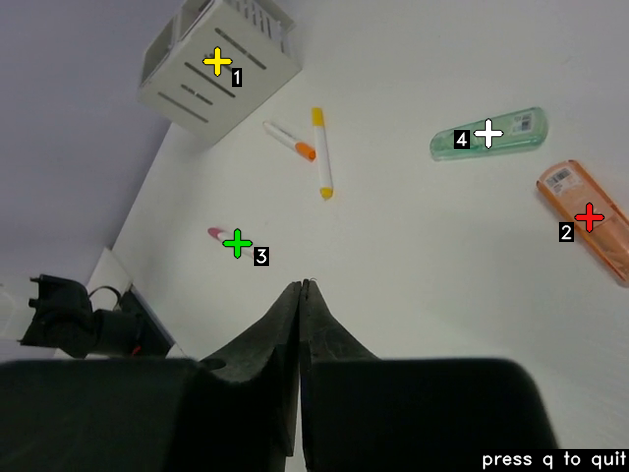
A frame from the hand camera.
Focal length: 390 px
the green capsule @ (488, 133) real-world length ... 3.4 inches
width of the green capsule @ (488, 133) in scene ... 1.1 inches
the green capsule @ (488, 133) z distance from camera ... 11.2 inches
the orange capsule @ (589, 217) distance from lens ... 8.9 inches
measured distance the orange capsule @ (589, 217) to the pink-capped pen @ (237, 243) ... 13.8 inches
